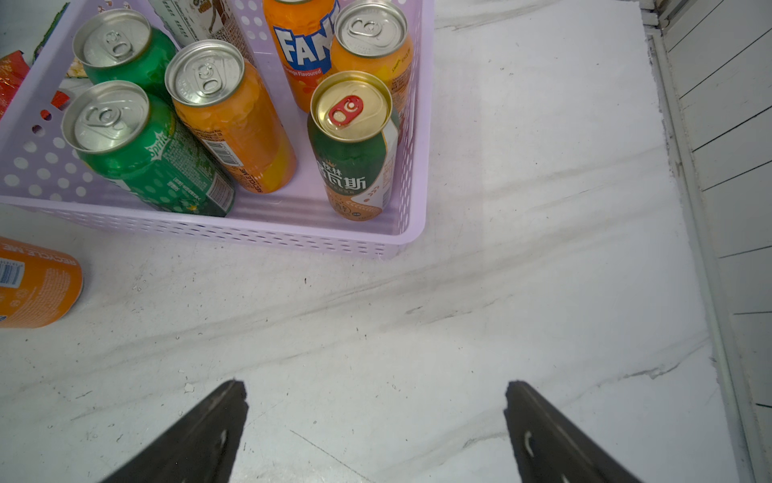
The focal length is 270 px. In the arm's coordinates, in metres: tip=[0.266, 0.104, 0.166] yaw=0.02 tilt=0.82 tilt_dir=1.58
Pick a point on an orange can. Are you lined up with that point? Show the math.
Orange can: at (301, 21)
Going straight down, the gripper lands at: (375, 369)
Gap right in the image ≈ -0.062 m
Gap up in the image ≈ 0.241 m
Image right, in the arm's axes = (cos(yaw), sin(yaw)) = (cos(0.02), sin(0.02)) = (1.000, 0.020)
Image up, in the arm's axes = (-sin(yaw), cos(yaw)) = (-0.020, 1.000)
Move = gap right * image right + gap up * image up = -0.062 * (1.000, 0.020) + 0.241 * (-0.020, 1.000) = (-0.067, 0.240) m
Goal = tip + move = (0.266, 0.104) + (-0.067, 0.240) = (0.199, 0.344) m
Distance to move = sqrt((-0.067)^2 + 0.240^2) = 0.249 m
Lined up (within 0.02 m)? 0.249 >= 0.02, so no
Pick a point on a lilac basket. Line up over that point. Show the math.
Lilac basket: at (111, 212)
Going straight down, the gripper lands at: (375, 369)
Gap right in the image ≈ -0.192 m
Gap up in the image ≈ 0.099 m
Image right, in the arm's axes = (cos(yaw), sin(yaw)) = (cos(0.02), sin(0.02)) = (1.000, 0.020)
Image up, in the arm's axes = (-sin(yaw), cos(yaw)) = (-0.020, 1.000)
Move = gap right * image right + gap up * image up = -0.192 * (1.000, 0.020) + 0.099 * (-0.020, 1.000) = (-0.194, 0.095) m
Goal = tip + move = (0.266, 0.104) + (-0.194, 0.095) = (0.072, 0.199) m
Distance to move = sqrt((-0.194)^2 + 0.095^2) = 0.216 m
Already lined up (within 0.02 m)? 0.216 >= 0.02, so no
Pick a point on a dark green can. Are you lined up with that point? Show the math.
Dark green can: at (130, 138)
Going straight down, the gripper lands at: (375, 369)
Gap right in the image ≈ -0.158 m
Gap up in the image ≈ 0.130 m
Image right, in the arm's axes = (cos(yaw), sin(yaw)) = (cos(0.02), sin(0.02)) = (1.000, 0.020)
Image up, in the arm's axes = (-sin(yaw), cos(yaw)) = (-0.020, 1.000)
Move = gap right * image right + gap up * image up = -0.158 * (1.000, 0.020) + 0.130 * (-0.020, 1.000) = (-0.161, 0.127) m
Goal = tip + move = (0.266, 0.104) + (-0.161, 0.127) = (0.105, 0.231) m
Distance to move = sqrt((-0.161)^2 + 0.127^2) = 0.205 m
Lined up (within 0.02 m)? 0.205 >= 0.02, so no
